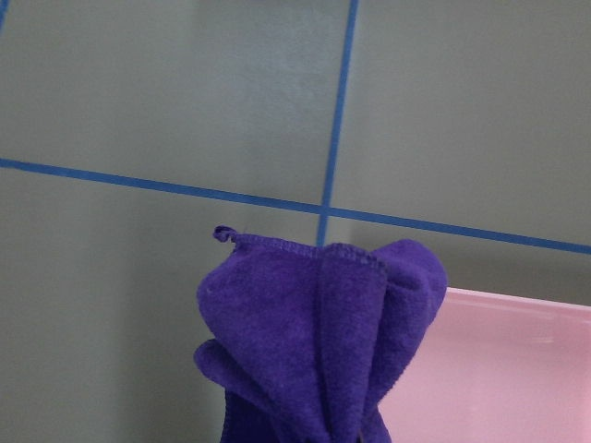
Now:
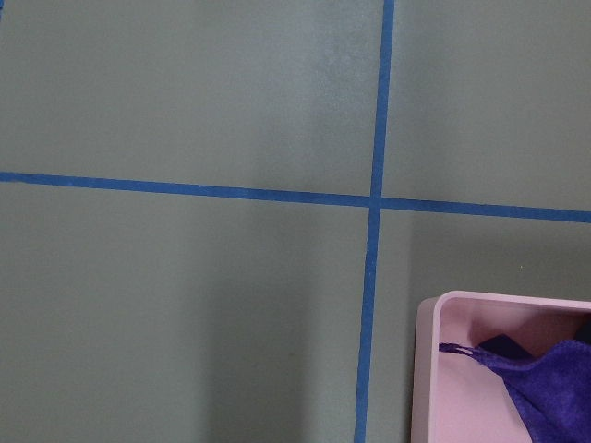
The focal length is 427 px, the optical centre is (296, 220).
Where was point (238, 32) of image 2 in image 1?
[223, 61]
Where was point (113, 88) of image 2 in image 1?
[109, 94]
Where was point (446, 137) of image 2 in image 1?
[381, 164]
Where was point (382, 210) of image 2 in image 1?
[329, 217]
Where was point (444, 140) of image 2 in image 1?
[380, 167]
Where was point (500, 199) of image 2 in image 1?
[417, 215]
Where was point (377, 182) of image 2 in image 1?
[327, 194]
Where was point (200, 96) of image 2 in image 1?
[187, 110]
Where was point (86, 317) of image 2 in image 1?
[73, 291]
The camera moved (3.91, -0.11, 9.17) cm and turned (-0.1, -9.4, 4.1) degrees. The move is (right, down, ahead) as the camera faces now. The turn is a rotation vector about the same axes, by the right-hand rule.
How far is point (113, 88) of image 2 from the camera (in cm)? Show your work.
In image 1: (109, 94)
Lens distortion: small
Corrected for the turn = (109, 94) rotated by (0.1, 9.4, -4.1) degrees = (180, 111)
Disparity in x = 180 - 113 = 67 px
Pixels from centre = 180 - 296 = -116 px
Depth = (focal length * move right - pixels from centre * move ahead) / disparity = (427 * 3.91 - (-116) * 9.17) / 67 = (1669.57 - (-1063.72)) / 67 = 2733.29 / 67 = 40.8 cm
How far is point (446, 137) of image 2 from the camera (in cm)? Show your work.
In image 1: (381, 164)
Lens distortion: small
Corrected for the turn = (381, 164) rotated by (0.1, 9.4, -4.1) degrees = (452, 152)
Disparity in y = 152 - 137 = 15 px
Pixels from centre = 152 - 220 = -68 px
Depth = (focal length * move down - pixels from centre * move ahead) / disparity = (427 * (-0.11) - (-68) * 9.17) / 15 = (-46.97 - (-623.56)) / 15 = 576.59 / 15 = 38.4 cm
